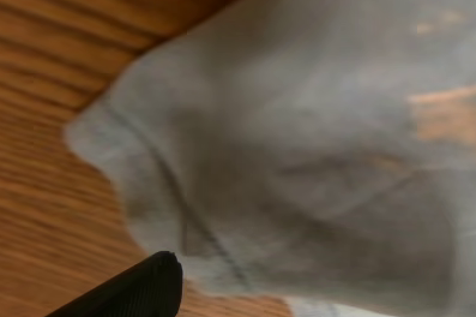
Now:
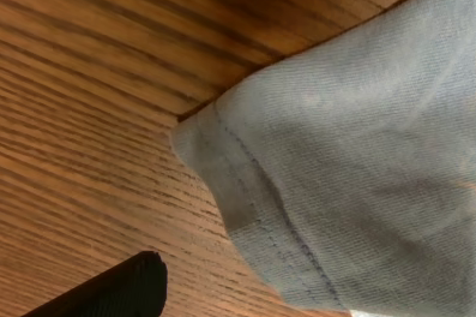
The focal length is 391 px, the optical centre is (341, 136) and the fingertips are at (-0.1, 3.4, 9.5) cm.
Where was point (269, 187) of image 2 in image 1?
[168, 175]
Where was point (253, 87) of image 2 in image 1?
[139, 73]
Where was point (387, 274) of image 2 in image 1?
[295, 255]
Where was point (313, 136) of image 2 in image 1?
[207, 120]
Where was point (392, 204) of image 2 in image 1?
[297, 184]
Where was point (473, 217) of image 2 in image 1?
[384, 193]
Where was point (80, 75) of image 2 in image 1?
out of view
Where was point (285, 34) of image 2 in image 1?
[163, 16]
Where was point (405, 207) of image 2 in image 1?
[311, 186]
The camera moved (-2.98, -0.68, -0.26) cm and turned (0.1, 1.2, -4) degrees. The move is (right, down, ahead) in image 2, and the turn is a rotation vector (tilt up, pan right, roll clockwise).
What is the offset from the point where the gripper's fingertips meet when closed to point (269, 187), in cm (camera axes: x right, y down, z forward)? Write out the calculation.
Match in image 1: (168, 175)
Lens distortion: small
Without the rotation = (168, 175) rotated by (-0.1, -1.2, 4) degrees = (156, 163)
Disparity in x = 156 − 269 = -113 px
Pixels from centre = 156 − 341 = -185 px
Depth = (focal length × move right − pixels from centre × move ahead) ÷ disparity = (391 × (-2.98) − (-185) × (-0.26)) ÷ (-113) = (-1165.18 − 48.1) ÷ (-113) = -1213.28 ÷ (-113) = 10.7 cm
Right of the camera = (x − centre x) × depth ÷ focal length = (269 − 341) × 10.7 ÷ 391 = -2.0 cm
Down from the camera = (y − centre y) × depth ÷ focal length = (187 − 136) × 10.7 ÷ 391 = 1.4 cm
Offset = (right, down, depth) − fingertips = (-2.0, 1.4, 10.7) − (-0.1, 3.4, 9.5) = (-1.9, -2.0, 1.2) cm
Is that point where the fingertips would close? no
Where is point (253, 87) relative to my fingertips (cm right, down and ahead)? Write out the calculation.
Match in image 1: (139, 73)
Lens distortion: small
Without the rotation = (139, 73) rotated by (-0.1, -1.2, 4) degrees = (134, 59)
Disparity in x = 134 − 253 = -119 px
Pixels from centre = 134 − 341 = -207 px
Depth = (focal length × move right − pixels from centre × move ahead) ÷ disparity = (391 × (-2.98) − (-207) × (-0.26)) ÷ (-119) = (-1165.18 − 53.82) ÷ (-119) = -1219 ÷ (-119) = 10.2 cm
Right of the camera = (x − centre x) × depth ÷ focal length = (253 − 341) × 10.2 ÷ 391 = -2.3 cm
Down from the camera = (y − centre y) × depth ÷ focal length = (87 − 136) × 10.2 ÷ 391 = -1.3 cm
Offset = (right, down, depth) − fingertips = (-2.3, -1.3, 10.2) − (-0.1, 3.4, 9.5) = (-2.2, -4.7, 0.7) cm
Is that point where the fingertips would close? no
